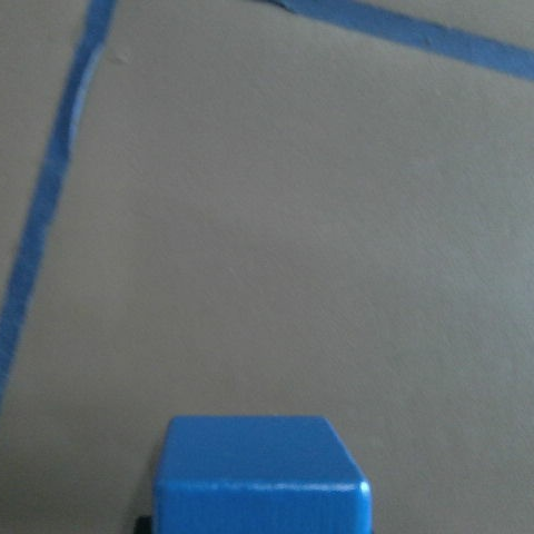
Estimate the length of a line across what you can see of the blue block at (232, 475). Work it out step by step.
Actual size ≈ 4.2 cm
Opposite edges: (157, 475), (362, 475)
Size in the image = 362 − 157 = 205 px
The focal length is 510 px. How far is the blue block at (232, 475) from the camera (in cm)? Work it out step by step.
Distance = focal length × actual size ÷ size in the image = 510 × 4.2 ÷ 205 = 10.4 cm
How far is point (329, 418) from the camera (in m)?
0.183
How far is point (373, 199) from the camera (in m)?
0.182
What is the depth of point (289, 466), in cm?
10.9
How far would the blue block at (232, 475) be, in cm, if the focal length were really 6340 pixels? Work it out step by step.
Distance = focal length × actual size ÷ size in the image = 6340 × 4.2 ÷ 205 = 129.9 cm
